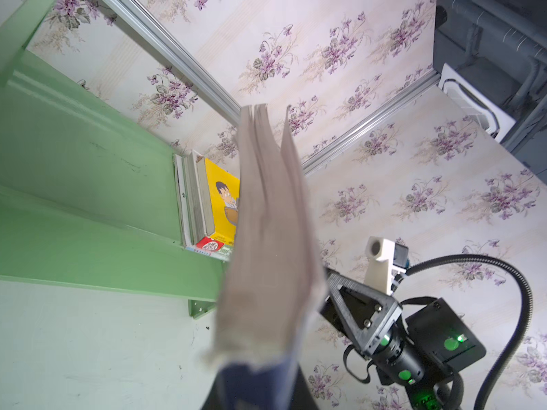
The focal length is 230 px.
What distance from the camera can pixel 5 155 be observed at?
19.4cm

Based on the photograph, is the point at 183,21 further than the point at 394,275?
Yes

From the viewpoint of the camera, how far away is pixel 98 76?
1.414ft

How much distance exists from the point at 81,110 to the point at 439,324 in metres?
0.554

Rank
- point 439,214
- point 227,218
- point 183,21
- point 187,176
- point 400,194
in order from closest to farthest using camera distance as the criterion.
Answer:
point 227,218 < point 187,176 < point 183,21 < point 439,214 < point 400,194

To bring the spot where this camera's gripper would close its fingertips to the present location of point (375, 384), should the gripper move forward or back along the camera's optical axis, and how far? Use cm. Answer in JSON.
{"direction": "back", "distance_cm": 3.1}

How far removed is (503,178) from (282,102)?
2.196 feet

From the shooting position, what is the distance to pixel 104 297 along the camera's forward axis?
45.4 cm

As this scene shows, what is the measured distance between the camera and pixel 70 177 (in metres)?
0.234

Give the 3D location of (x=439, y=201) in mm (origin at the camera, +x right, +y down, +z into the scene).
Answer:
(520, -10, 757)

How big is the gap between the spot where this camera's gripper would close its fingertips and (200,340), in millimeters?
610

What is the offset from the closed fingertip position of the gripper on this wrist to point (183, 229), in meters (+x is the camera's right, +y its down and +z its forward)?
(-0.130, -0.016, 0.241)

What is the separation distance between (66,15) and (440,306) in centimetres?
71.2

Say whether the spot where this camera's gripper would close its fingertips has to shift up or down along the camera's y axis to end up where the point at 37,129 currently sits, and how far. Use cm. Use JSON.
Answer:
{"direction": "up", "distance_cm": 12.5}

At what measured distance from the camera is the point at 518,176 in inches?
27.08

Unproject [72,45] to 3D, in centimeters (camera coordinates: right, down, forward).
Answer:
(-35.3, -26.2, 38.1)

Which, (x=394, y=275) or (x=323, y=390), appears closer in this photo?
(x=394, y=275)

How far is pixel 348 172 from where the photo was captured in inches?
35.48

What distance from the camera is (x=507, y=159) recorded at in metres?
0.706

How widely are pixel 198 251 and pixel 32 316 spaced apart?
11.58 inches

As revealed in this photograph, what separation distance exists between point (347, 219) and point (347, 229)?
0.109ft

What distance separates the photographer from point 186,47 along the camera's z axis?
1.519ft

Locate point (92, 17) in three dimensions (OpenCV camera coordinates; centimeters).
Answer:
(-30.5, -29.5, 36.6)

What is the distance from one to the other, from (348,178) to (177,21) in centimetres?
70.3

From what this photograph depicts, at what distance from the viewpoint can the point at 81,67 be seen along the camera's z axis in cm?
40.8

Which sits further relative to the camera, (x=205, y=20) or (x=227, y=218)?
(x=205, y=20)

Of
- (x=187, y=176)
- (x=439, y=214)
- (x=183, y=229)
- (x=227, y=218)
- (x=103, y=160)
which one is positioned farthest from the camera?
(x=439, y=214)
